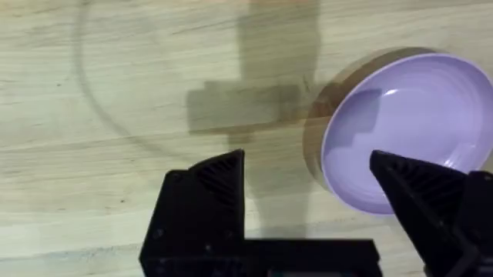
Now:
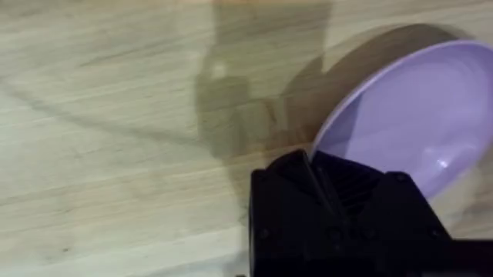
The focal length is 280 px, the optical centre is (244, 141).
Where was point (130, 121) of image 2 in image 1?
[197, 81]
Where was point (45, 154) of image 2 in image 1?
[130, 104]
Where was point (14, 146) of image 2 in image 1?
[110, 95]
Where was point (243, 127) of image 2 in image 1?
[282, 95]
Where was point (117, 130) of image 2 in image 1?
[186, 89]
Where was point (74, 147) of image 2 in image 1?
[152, 100]
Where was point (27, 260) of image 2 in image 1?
[90, 206]
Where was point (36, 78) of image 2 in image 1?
[140, 40]
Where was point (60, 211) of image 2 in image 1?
[128, 159]
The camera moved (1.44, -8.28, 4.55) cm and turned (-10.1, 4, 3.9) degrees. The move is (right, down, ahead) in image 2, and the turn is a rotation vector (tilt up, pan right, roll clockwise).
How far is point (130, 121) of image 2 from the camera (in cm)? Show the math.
Match in image 1: (197, 81)
Lens distortion: small
With the camera's turn undone = (197, 81) rotated by (10.1, -4, -3.9) degrees = (167, 30)
Disparity in y = 30 − 121 = -91 px
Pixels from centre = 30 − 141 = -111 px
Depth = (focal length × move down − pixels from centre × move ahead) ÷ disparity = (280 × (-8.28) − (-111) × 4.55) ÷ (-91) = (-2318.4 − (-505.05)) ÷ (-91) = -1813.35 ÷ (-91) = 19.9 cm
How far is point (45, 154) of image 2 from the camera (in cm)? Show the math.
Match in image 1: (130, 104)
Lens distortion: small
With the camera's turn undone = (130, 104) rotated by (10.1, -4, -3.9) degrees = (97, 59)
Disparity in y = 59 − 154 = -95 px
Pixels from centre = 59 − 141 = -82 px
Depth = (focal length × move down − pixels from centre × move ahead) ÷ disparity = (280 × (-8.28) − (-82) × 4.55) ÷ (-95) = (-2318.4 − (-373.1)) ÷ (-95) = -1945.3 ÷ (-95) = 20.5 cm
